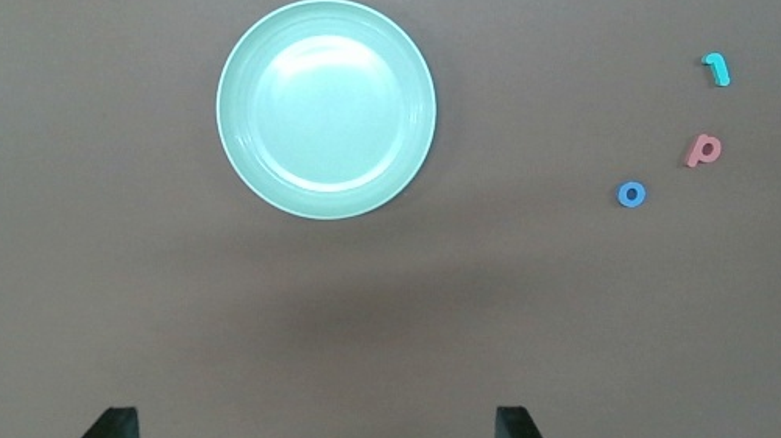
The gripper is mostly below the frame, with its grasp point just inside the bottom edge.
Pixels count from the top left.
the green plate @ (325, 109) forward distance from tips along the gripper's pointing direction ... 40.7 centimetres
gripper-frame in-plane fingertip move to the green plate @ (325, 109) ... left by 2.0 centimetres, then up by 10.3 centimetres
